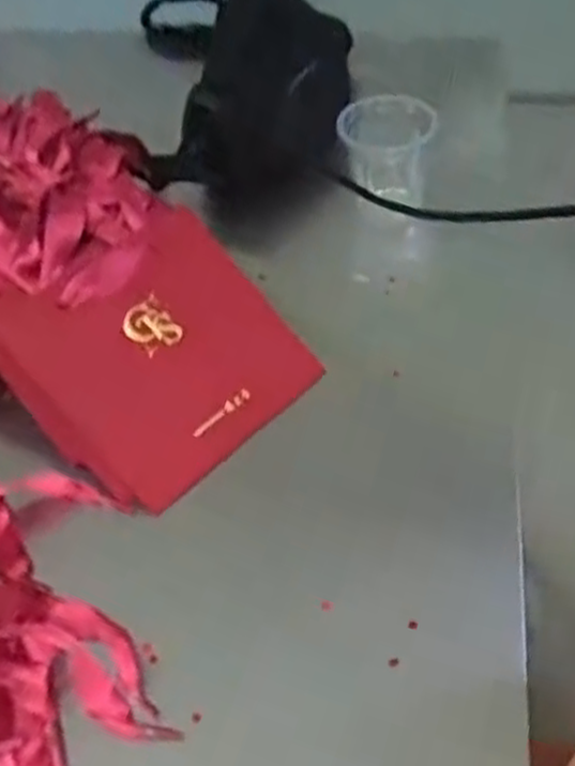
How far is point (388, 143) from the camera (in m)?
0.576
